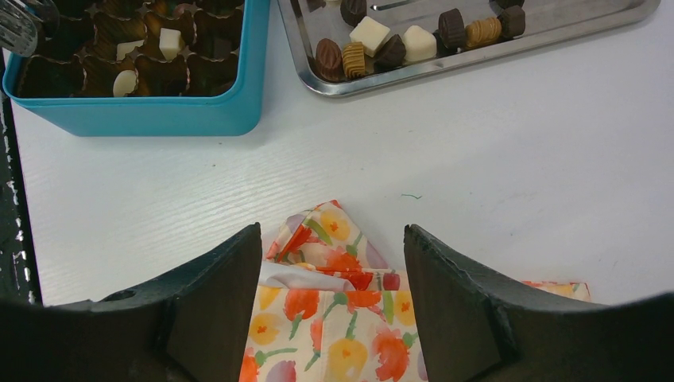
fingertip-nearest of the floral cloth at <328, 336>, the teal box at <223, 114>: the floral cloth
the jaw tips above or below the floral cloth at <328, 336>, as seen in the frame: above
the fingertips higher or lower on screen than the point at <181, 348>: higher
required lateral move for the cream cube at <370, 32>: right
